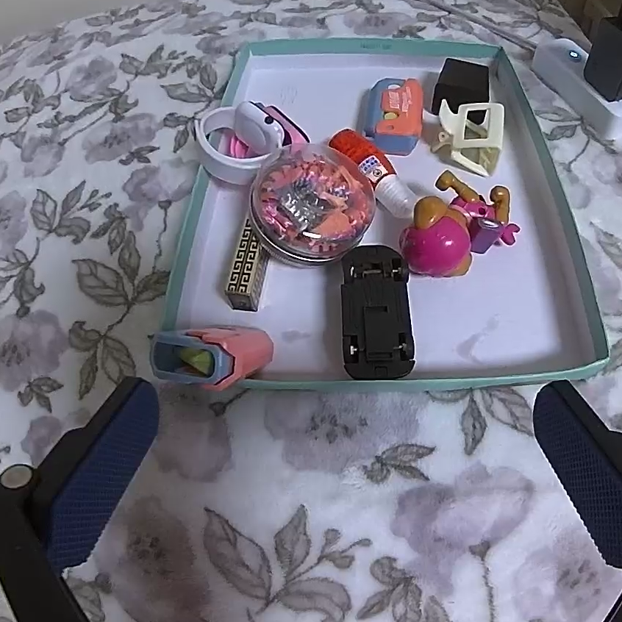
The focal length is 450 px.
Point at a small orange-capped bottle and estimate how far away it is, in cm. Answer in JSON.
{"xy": [372, 165], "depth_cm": 28.2}
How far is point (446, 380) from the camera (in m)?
0.207
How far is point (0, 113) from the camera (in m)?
0.391
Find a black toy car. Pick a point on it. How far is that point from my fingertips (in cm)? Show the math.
Where the fingertips would meet: at (346, 372), depth: about 12.9 cm
Black toy car: at (378, 310), depth: about 22.0 cm
Ahead = object depth - fingertip depth = 22.0 - 12.9 = 9.1 cm
Right of the fingertips: about 1.6 cm
Down from the fingertips: about -0.6 cm
Distance = sqrt(ahead^2 + right^2 + down^2) = sqrt(9.1^2 + 1.6^2 + (-0.6)^2) = 9.3 cm
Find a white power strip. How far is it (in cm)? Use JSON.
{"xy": [591, 83], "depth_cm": 32.8}
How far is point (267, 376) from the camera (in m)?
0.228
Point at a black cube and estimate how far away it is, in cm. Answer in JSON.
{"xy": [463, 79], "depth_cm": 32.4}
